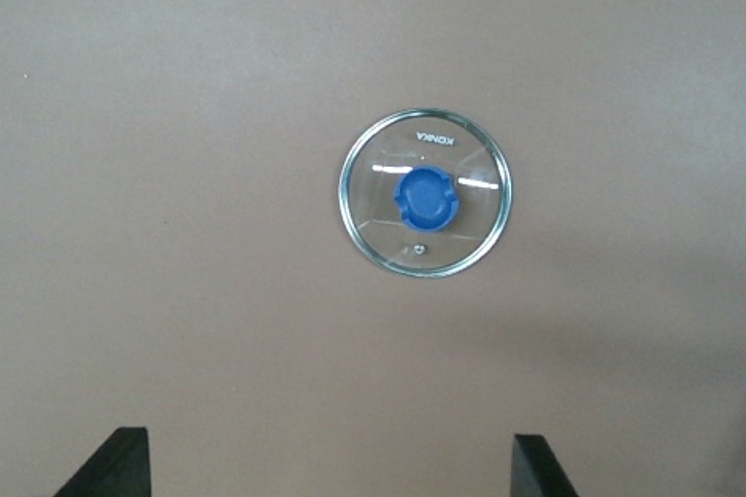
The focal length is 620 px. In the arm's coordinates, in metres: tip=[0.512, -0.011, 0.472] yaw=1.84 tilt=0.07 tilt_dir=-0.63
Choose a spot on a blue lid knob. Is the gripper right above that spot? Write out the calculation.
Blue lid knob: pixel (426, 199)
Going straight down, the gripper lands at: (385, 236)
Gap right in the picture ≈ 0.040 m
Gap up in the picture ≈ 0.043 m
Picture right, in the arm's axes = (cos(yaw), sin(yaw)) = (cos(1.84), sin(1.84)) = (-0.266, 0.964)
Picture up, in the arm's axes = (-sin(yaw), cos(yaw)) = (-0.964, -0.266)
Move = gap right * picture right + gap up * picture up = 0.040 * (-0.266, 0.964) + 0.043 * (-0.964, -0.266) = (-0.052, 0.027) m
New position = tip + move = (0.512, -0.011) + (-0.052, 0.027) = (0.460, 0.016) m
Distance to move = sqrt((-0.052)^2 + 0.027^2) = 0.059 m
Lined up (within 0.02 m)? 0.059 >= 0.02, so no
